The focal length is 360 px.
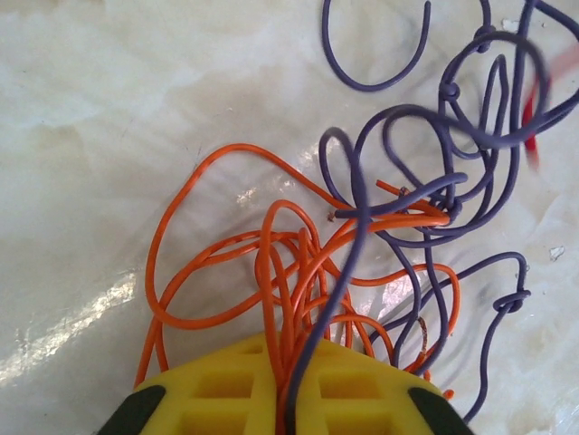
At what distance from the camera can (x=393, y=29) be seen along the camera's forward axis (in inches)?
4.36

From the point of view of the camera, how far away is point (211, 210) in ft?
0.308

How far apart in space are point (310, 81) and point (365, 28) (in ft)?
0.084

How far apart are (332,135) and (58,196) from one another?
73 mm

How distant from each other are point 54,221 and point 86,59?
41 mm

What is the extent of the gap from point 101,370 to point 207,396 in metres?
0.033

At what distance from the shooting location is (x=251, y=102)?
0.098 m

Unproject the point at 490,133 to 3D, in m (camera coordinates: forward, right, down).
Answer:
(0.118, 0.069, -0.029)

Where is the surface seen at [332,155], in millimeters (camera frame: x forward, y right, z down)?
(103, 14, -19)

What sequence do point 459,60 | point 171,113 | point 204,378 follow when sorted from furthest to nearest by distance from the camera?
point 459,60, point 171,113, point 204,378

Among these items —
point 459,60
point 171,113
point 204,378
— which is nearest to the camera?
point 204,378

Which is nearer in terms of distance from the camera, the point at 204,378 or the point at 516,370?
the point at 204,378

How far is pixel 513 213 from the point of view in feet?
0.392

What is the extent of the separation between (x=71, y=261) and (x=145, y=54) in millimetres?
55

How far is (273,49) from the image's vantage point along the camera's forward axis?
0.100 meters

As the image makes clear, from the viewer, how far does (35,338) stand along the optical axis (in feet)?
0.270

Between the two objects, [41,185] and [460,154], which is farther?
[460,154]

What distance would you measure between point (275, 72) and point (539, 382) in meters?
0.133

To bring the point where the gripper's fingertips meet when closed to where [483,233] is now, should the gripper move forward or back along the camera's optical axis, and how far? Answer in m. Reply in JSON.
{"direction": "forward", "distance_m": 0.022}

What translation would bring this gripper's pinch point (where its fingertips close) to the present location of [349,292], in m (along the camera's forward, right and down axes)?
(0.009, 0.018, -0.014)

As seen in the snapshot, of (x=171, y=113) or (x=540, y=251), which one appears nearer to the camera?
(x=171, y=113)

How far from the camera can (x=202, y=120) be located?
94 mm

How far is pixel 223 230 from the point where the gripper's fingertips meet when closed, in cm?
3.6

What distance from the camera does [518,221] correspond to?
0.120 meters

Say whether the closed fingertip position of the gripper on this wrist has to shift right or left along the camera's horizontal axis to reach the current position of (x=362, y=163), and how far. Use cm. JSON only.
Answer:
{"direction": "right", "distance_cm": 2.3}

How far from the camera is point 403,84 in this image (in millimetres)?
111

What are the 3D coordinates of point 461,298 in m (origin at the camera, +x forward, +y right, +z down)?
(0.113, 0.057, 0.025)
